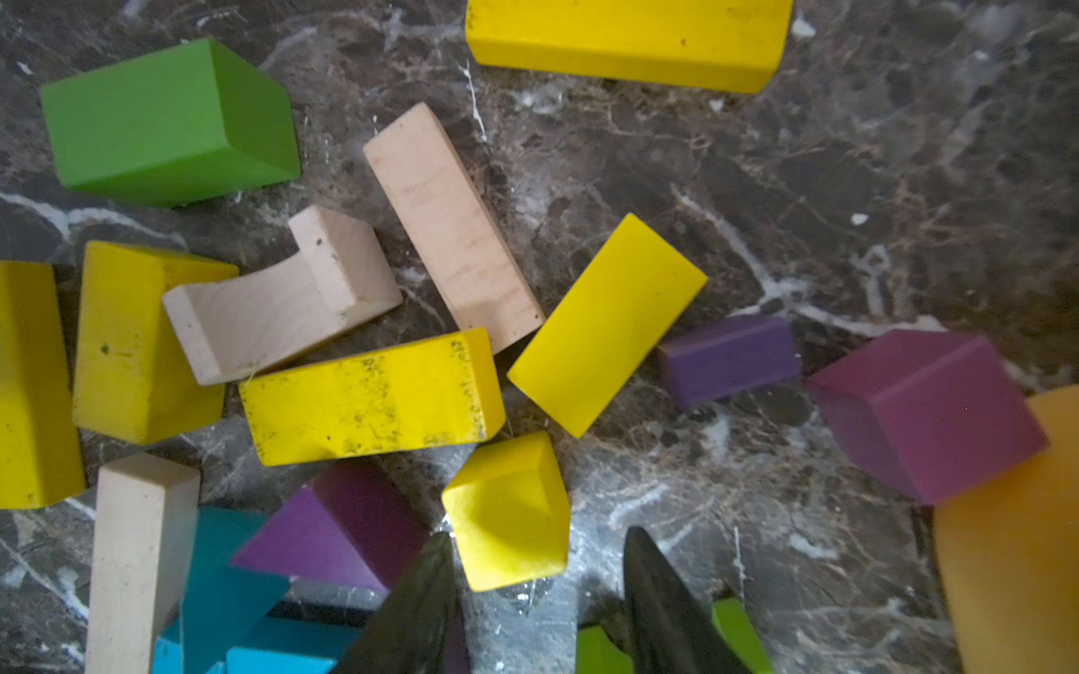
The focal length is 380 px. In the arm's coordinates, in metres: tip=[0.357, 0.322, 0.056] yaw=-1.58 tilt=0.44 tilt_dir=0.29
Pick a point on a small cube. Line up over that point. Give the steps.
Small cube: at (507, 510)
Where the gripper would land: (544, 526)
Offset right in the picture: about -0.010 m
Offset up in the picture: about 0.004 m
Picture right, in the arm's axes = (cos(yaw), sin(yaw)) = (cos(-1.58), sin(-1.58)) = (-0.009, -1.000)
Picture up, in the arm's axes = (-sin(yaw), cos(yaw)) = (1.000, -0.009)
Move = offset right * picture right + offset up * picture up = -0.010 * (-0.009, -1.000) + 0.004 * (1.000, -0.009) = (0.004, 0.010) m
Target = tip + move = (0.357, 0.322) + (0.004, 0.010) = (0.361, 0.332) m
Distance to move = sqrt(0.004^2 + 0.010^2) = 0.011 m
Lined up before moving (within 0.02 m)? 0.011 < 0.02, so yes
